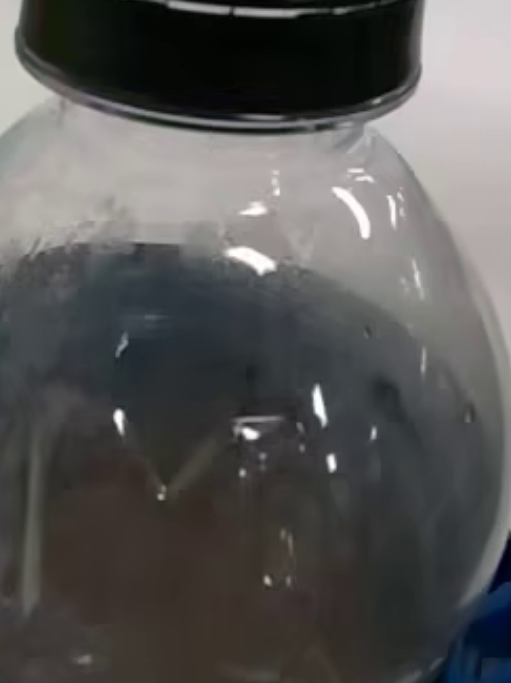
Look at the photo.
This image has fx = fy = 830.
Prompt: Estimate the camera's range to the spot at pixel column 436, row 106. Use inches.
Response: 18.4

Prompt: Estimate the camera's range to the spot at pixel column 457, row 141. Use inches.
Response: 17.1

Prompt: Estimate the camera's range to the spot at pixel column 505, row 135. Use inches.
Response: 17.5

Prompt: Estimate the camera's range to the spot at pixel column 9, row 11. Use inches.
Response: 20.3

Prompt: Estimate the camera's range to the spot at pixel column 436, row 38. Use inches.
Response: 22.2

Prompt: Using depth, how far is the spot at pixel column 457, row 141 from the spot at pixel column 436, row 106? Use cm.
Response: 4.5

